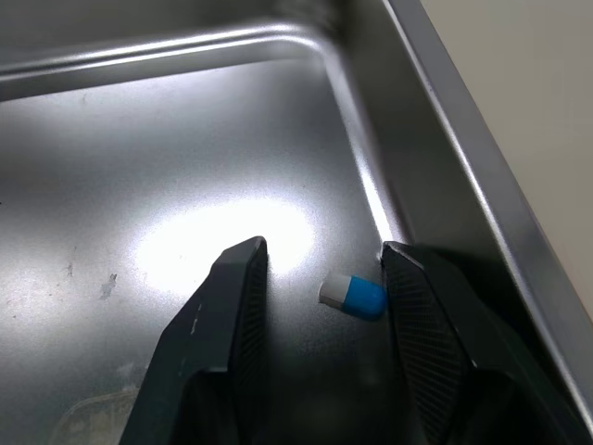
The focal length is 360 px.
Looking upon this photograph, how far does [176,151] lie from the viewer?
0.12m

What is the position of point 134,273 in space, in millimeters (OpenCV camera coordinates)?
(-47, 14, 105)

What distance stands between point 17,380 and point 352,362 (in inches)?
3.42

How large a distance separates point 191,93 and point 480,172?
0.331 feet

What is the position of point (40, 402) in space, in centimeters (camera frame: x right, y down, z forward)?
(-6.5, 4.5, 9.1)

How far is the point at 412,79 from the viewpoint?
10.0 centimetres

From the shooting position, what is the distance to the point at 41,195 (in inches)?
4.50

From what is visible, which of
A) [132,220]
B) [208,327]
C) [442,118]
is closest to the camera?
[208,327]

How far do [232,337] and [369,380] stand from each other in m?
0.05

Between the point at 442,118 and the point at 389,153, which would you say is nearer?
the point at 442,118

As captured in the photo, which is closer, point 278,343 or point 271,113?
point 278,343

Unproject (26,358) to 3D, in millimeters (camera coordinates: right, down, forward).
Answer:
(-72, 35, 95)

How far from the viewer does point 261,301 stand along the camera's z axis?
0.09 m

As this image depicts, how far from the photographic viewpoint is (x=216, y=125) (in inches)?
4.96

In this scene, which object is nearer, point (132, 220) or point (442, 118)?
point (442, 118)

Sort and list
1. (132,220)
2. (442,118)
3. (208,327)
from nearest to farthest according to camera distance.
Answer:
(208,327)
(442,118)
(132,220)

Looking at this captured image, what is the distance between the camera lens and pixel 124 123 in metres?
0.13

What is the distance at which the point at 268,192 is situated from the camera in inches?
4.63

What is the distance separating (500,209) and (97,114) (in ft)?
0.43

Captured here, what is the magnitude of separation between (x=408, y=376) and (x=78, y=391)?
8.2 cm

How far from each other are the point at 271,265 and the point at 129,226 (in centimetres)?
4.6

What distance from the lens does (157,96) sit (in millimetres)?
130

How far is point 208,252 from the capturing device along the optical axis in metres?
0.11
